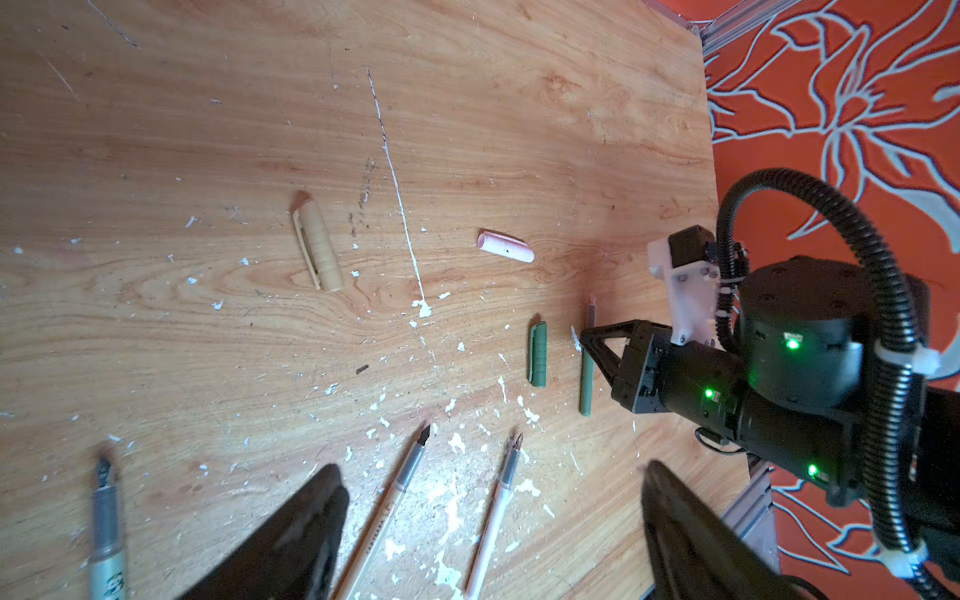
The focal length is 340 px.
- fingertip approach offset of the stubby tan cap at (318, 244): 6.0 inches
- wrist-cam vertical offset from the gripper axis to the stubby tan cap at (318, 244): Up: 0.5 inches
- the stubby tan cap at (318, 244) lateral displacement relative to the gripper: Left: 4.4 inches
